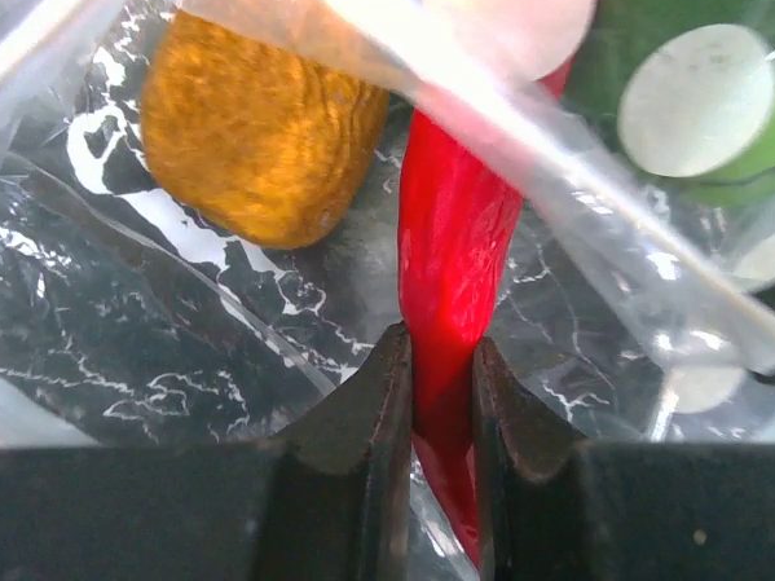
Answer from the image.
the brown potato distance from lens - 117 millimeters.
